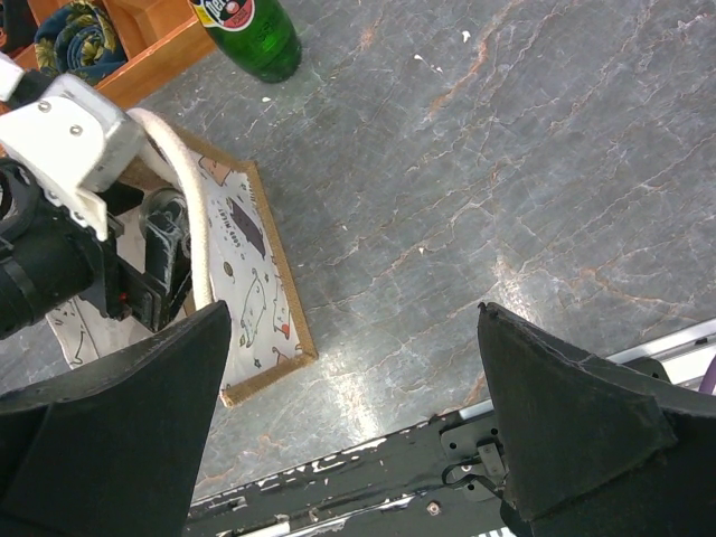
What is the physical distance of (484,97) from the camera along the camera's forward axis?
403 mm

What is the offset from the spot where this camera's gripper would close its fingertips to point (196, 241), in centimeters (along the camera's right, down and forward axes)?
(-8.6, -3.3, 8.8)

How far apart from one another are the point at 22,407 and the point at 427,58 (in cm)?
43.3

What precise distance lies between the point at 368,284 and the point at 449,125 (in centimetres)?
16.9

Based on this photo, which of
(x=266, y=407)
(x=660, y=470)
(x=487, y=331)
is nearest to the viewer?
(x=660, y=470)

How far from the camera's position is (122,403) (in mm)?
81

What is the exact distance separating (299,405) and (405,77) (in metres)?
0.343

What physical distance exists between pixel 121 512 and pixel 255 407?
39.4 cm

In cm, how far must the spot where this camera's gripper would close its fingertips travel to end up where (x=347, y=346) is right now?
29.2

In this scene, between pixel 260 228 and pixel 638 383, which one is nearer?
pixel 638 383

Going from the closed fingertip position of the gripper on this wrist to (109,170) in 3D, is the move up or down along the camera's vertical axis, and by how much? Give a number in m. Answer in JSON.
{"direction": "up", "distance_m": 0.068}

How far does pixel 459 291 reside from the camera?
40.9cm

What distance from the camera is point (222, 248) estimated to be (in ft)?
1.117

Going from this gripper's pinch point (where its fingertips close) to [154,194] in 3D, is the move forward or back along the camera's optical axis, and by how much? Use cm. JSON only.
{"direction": "forward", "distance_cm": 11.5}

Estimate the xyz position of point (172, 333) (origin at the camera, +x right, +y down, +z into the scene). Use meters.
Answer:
(-0.048, 0.016, 0.112)

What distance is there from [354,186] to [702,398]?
38.0cm

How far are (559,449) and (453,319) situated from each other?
323mm

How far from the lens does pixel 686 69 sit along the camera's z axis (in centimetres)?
36.4

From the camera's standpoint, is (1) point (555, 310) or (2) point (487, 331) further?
(1) point (555, 310)

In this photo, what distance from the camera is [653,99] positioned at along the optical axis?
37.0 cm

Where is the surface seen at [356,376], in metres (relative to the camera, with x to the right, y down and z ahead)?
(-0.001, 0.105, 0.433)

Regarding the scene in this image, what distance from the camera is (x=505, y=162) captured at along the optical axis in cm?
39.9

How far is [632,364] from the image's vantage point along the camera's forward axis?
0.369 meters

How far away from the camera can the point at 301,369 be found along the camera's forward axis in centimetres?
44.7

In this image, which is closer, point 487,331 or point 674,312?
point 487,331

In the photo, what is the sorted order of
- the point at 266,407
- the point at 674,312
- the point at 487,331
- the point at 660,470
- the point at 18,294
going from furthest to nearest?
1. the point at 266,407
2. the point at 674,312
3. the point at 18,294
4. the point at 487,331
5. the point at 660,470

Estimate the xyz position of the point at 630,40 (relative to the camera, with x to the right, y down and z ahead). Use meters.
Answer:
(0.236, -0.199, 0.374)
